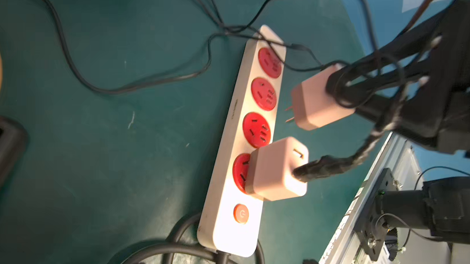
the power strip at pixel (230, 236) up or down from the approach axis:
down
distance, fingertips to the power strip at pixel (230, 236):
7 cm
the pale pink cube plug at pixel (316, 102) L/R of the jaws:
right
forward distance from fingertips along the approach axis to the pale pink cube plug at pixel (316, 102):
11 cm
